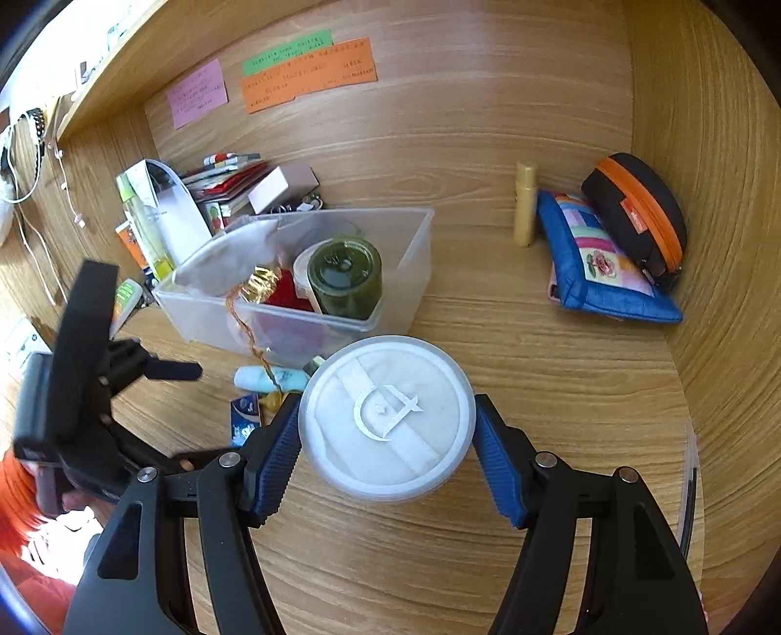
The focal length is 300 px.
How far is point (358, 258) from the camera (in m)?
0.169
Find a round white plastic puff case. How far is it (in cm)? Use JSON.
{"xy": [386, 415], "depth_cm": 10.4}
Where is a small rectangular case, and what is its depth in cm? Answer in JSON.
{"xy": [619, 195], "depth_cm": 18.5}
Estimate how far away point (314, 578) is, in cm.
12.5
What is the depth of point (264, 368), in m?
0.240
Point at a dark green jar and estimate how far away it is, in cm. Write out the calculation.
Pixel: (345, 269)
Opposite edges: (344, 238), (344, 316)
Apparent span = 316 - 238 = 78 px
Physical span: about 4.5 cm
Distance = focal length * physical span / apparent span = 300 * 4.5 / 78 = 17.3 cm
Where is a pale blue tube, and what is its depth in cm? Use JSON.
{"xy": [250, 378], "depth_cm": 23.3}
